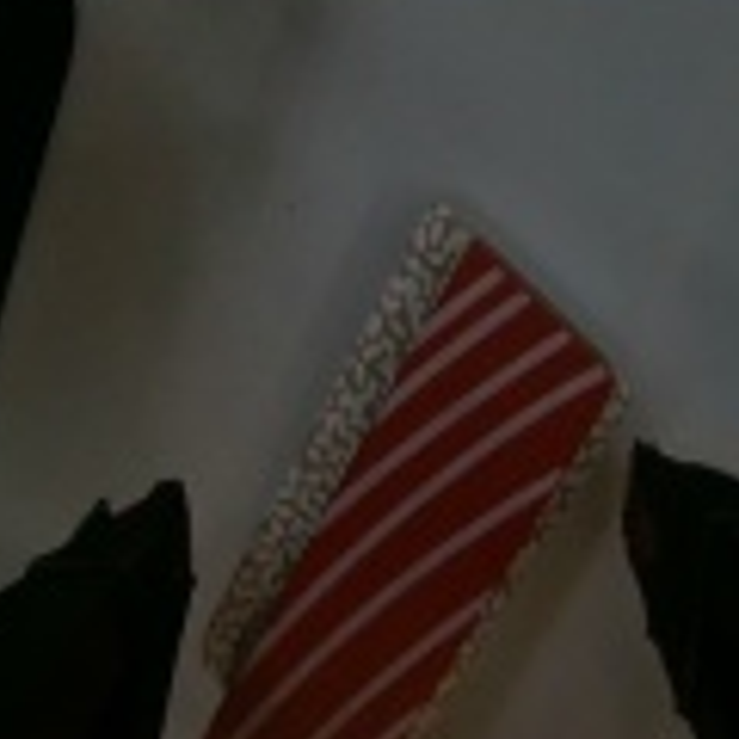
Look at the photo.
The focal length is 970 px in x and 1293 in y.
| the surface at (637, 341) camera distance (m) | 0.154 |
| sensor-to-surface at (557, 655) distance (m) | 0.162 |
| the surface at (120, 446) range from camera (m) | 0.173 |
